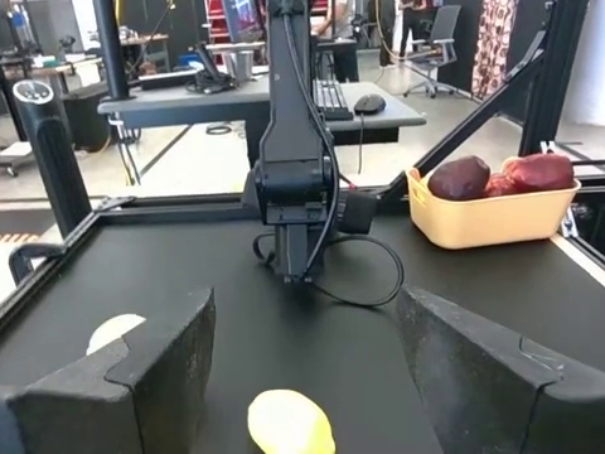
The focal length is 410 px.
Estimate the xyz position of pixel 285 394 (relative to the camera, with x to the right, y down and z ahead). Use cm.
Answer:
(-1.4, 13.2, 32.1)

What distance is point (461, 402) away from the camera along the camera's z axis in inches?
3.05

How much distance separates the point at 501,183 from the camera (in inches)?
22.47

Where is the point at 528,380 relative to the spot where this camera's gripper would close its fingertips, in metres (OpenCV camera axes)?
(0.032, 0.002, -0.048)

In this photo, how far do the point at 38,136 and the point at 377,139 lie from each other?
1.152m

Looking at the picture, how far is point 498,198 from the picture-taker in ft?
1.783

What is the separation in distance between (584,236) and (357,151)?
1.680 feet

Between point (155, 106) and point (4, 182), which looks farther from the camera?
point (4, 182)

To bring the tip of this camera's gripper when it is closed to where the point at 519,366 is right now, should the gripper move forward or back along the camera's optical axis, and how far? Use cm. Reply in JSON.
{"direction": "back", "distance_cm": 4.4}

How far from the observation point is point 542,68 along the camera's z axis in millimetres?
619

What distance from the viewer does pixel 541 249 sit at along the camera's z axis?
0.579 m

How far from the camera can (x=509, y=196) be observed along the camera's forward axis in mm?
552

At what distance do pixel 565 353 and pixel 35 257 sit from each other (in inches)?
26.00

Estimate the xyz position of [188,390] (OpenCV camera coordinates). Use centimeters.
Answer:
(-2.3, 3.3, 8.1)

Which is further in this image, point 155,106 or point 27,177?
point 27,177

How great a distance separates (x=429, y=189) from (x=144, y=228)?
456 millimetres

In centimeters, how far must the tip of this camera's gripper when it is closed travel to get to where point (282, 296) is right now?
39.7

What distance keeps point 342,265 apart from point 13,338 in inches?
16.12

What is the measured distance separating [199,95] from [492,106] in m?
0.677

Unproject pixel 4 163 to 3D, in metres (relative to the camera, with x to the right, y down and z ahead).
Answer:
(-2.725, -0.583, 3.502)

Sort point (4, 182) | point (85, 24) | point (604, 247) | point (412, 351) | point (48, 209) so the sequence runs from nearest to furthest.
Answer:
point (412, 351) < point (604, 247) < point (48, 209) < point (4, 182) < point (85, 24)

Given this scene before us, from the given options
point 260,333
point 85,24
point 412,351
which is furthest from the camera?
point 85,24

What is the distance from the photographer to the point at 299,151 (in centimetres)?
39.8

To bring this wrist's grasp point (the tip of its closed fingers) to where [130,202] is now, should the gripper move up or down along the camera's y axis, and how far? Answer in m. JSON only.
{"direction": "up", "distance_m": 0.066}

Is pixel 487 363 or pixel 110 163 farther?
pixel 110 163

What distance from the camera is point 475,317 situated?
0.085m

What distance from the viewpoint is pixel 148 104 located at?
0.972 meters
